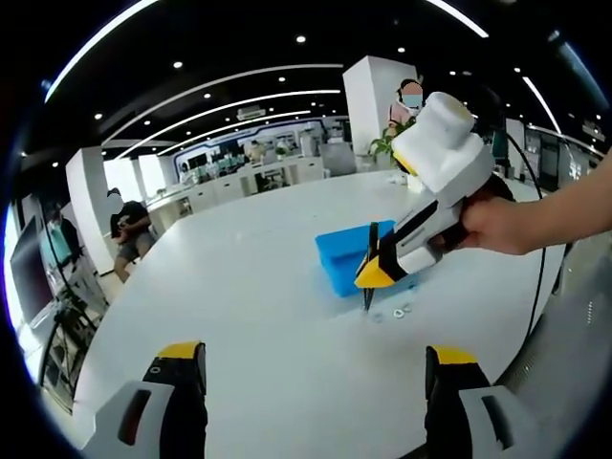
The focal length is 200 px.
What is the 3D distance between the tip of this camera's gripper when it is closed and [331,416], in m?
0.118

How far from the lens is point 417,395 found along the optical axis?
0.490 feet

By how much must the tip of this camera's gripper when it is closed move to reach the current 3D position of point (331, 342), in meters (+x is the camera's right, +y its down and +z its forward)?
(0.015, 0.063, 0.120)

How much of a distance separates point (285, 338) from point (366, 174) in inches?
41.63

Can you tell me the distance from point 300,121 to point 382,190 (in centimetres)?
509.2

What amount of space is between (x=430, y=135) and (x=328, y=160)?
258.9 centimetres

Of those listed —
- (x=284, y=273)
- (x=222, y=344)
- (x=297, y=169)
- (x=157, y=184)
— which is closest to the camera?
(x=222, y=344)

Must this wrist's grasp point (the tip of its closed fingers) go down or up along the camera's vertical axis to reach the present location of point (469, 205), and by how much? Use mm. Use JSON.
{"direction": "up", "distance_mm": 92}

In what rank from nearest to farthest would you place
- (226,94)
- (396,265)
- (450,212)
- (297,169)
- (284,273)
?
(450,212) < (396,265) < (284,273) < (297,169) < (226,94)

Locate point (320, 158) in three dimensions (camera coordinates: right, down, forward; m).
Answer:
(0.048, -1.159, 2.451)

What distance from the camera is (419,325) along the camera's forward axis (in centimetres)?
23.0

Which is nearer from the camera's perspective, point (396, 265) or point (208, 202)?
point (396, 265)

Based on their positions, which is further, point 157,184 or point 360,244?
point 157,184

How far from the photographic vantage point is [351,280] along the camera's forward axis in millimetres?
286

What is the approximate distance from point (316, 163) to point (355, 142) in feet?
3.650

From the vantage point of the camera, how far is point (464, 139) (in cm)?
9.5

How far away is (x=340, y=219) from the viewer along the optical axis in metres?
0.570

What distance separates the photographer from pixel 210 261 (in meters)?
0.467

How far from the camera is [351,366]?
7.91 inches

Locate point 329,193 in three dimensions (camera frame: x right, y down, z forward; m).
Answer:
(0.051, -0.223, 0.821)

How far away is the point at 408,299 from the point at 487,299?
140 mm

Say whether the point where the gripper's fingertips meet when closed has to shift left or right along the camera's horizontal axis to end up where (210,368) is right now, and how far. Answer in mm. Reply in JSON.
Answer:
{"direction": "left", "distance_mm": 147}

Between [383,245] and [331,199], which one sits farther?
[331,199]

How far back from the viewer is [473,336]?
7.37 inches

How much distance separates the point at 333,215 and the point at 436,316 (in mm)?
436

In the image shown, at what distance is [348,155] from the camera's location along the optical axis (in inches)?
99.58

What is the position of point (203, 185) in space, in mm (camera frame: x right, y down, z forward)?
(-1483, -811, 2241)
